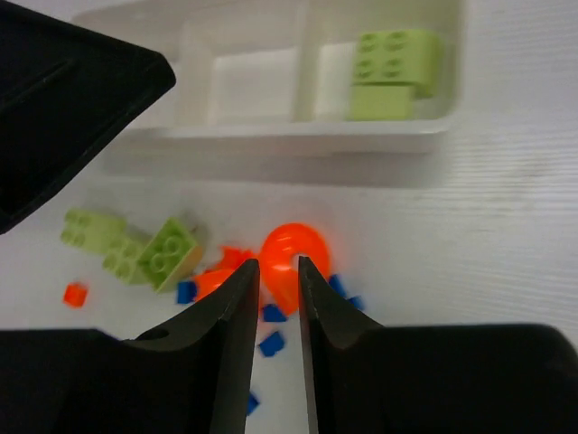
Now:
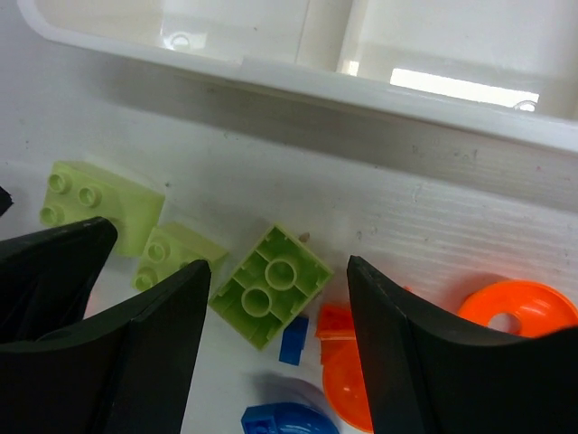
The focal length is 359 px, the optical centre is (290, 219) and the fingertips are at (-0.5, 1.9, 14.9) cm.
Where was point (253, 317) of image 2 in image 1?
[154, 273]
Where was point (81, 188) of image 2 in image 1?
[79, 218]
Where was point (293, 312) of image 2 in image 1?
[175, 267]
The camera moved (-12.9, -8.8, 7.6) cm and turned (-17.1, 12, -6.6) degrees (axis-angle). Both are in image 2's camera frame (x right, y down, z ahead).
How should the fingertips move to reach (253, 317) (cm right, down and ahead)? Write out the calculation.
In image 1: (154, 273)
Lens distortion: small
With the camera's turn undone = (154, 273) rotated by (17.1, -12, 6.6) degrees = (58, 142)
Disparity in x = 58 - 253 = -195 px
Pixels from centre = 58 - 290 = -232 px
Depth = (focal length * move right - pixels from centre * move ahead) / disparity = (359 * (-12.9) - (-232) * 7.6) / (-195) = (-4631.1 - (-1763.2)) / (-195) = -2867.9 / (-195) = 14.7 cm
Right of the camera = (x - centre x) * depth / focal length = (253 - 290) * 14.7 / 359 = -1.5 cm
Down from the camera = (y - centre y) * depth / focal length = (317 - 219) * 14.7 / 359 = 4.0 cm
From the fingertips = (right, down, depth) - fingertips = (-1.5, 4.0, 14.7) - (-0.5, 1.9, 14.9) = (-1.0, 2.1, -0.2) cm
Would closing now pinch that exact spot? maybe
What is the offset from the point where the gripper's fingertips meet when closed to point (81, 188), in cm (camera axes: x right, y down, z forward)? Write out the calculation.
In image 1: (79, 218)
Lens distortion: small
With the camera's turn undone = (79, 218) rotated by (17.1, -12, 6.6) degrees = (-49, 61)
Disparity in x = -49 - 81 = -130 px
Pixels from centre = -49 - 290 = -339 px
Depth = (focal length * move right - pixels from centre * move ahead) / disparity = (359 * (-12.9) - (-339) * 7.6) / (-130) = (-4631.1 - (-2576.4)) / (-130) = -2054.7 / (-130) = 15.8 cm
Right of the camera = (x - centre x) * depth / focal length = (81 - 290) * 15.8 / 359 = -9.2 cm
Down from the camera = (y - centre y) * depth / focal length = (188 - 219) * 15.8 / 359 = -1.4 cm
From the fingertips = (right, down, depth) - fingertips = (-9.2, -1.4, 15.8) - (-0.5, 1.9, 14.9) = (-8.7, -3.3, 0.9) cm
Would closing now pinch that exact spot? no
